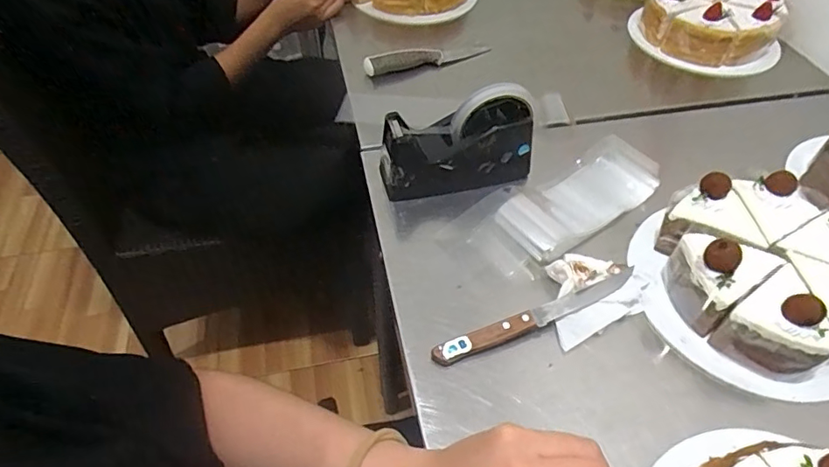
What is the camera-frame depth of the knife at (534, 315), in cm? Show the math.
Edges: (433, 361), (631, 274)
Physical size parallel to the image plane ≈ 18.9 cm
Size in the image = √((631 - 433)² + (361 - 274)²) = 216 px
Focal length ≈ 510 px
Depth = focal length × physical size / size in the image = 510 × 18.9 / 216 = 44.6 cm
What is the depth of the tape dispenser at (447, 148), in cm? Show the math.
Edges: (380, 158), (533, 130)
Physical size parallel to the image plane ≈ 16.3 cm
Size in the image = √((533 - 380)² + (158 - 130)²) = 156 px
Depth = focal length × physical size / size in the image = 510 × 16.3 / 156 = 53.3 cm
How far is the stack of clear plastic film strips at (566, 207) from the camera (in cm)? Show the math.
Edges: (486, 259), (641, 151)
Physical size parallel to the image plane ≈ 19.4 cm
Size in the image = √((641 - 486)² + (259 - 151)²) = 189 px
Depth = focal length × physical size / size in the image = 510 × 19.4 / 189 = 52.3 cm
